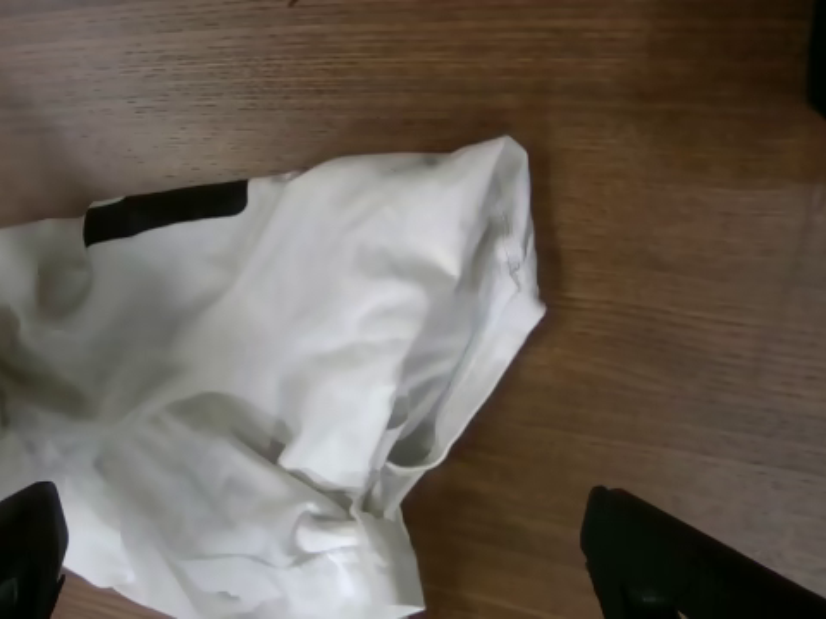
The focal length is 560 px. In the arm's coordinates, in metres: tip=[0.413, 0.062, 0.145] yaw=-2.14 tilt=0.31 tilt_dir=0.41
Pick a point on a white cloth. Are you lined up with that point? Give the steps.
White cloth: at (228, 370)
Going straight down, the gripper lands at: (422, 322)
Gap right in the picture: about -0.091 m
Gap up in the picture: about -0.037 m
Picture right, in the arm's axes = (cos(yaw), sin(yaw)) = (cos(-2.14), sin(-2.14)) = (-0.539, -0.842)
Picture up, in the arm's axes = (-sin(yaw), cos(yaw)) = (0.842, -0.539)
Move = gap right * picture right + gap up * picture up = -0.091 * (-0.539, -0.842) + (-0.037) * (0.842, -0.539) = (0.018, 0.097) m
New position = tip + move = (0.413, 0.062) + (0.018, 0.097) = (0.431, 0.159) m
Distance to move = sqrt(0.018^2 + 0.097^2) = 0.099 m
Lined up (within 0.02 m)? 0.099 >= 0.02, so no
